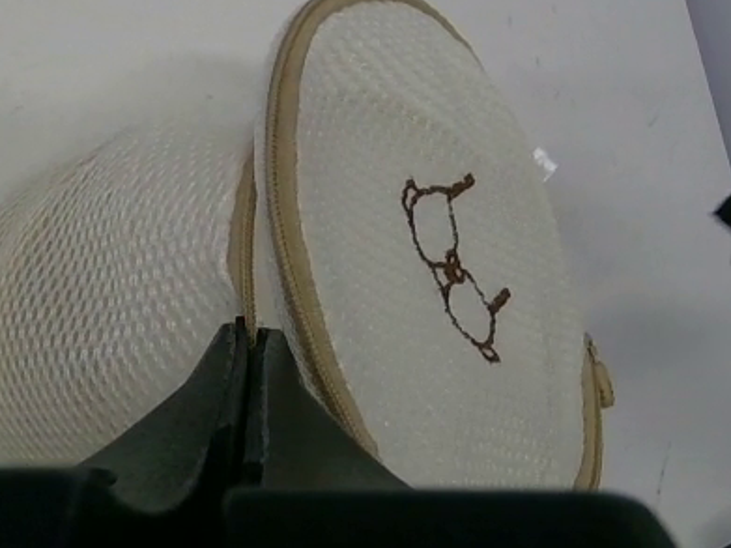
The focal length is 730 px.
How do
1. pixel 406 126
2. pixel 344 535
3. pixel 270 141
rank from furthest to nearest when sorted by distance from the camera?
pixel 406 126
pixel 270 141
pixel 344 535

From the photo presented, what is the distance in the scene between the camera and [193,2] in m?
0.357

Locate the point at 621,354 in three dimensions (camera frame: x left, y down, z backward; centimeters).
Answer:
(-17.8, 5.6, -53.6)

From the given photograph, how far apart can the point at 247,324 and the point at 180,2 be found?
263 mm

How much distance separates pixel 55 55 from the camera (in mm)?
304

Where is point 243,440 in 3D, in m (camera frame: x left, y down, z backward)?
(0.015, 0.020, -0.089)

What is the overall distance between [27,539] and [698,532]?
0.606 meters

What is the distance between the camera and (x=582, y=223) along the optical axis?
538 millimetres

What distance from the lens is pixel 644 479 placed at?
1.717ft

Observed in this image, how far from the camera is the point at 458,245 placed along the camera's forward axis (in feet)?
0.704

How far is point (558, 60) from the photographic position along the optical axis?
56.4 cm

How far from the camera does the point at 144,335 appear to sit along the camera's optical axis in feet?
0.574

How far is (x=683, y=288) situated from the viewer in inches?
24.05

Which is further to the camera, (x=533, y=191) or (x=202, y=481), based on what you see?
(x=533, y=191)

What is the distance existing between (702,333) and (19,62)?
21.33 inches

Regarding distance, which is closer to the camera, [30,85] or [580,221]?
[30,85]

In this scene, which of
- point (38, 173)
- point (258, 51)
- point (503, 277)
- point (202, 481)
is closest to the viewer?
point (202, 481)

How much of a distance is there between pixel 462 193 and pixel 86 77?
7.47 inches

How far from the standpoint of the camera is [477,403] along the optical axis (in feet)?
0.695

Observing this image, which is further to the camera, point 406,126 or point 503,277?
point 503,277

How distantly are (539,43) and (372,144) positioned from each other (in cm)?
40.4

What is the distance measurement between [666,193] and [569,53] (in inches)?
5.78

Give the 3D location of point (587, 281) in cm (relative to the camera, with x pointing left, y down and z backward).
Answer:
(-15.3, 0.5, -52.9)
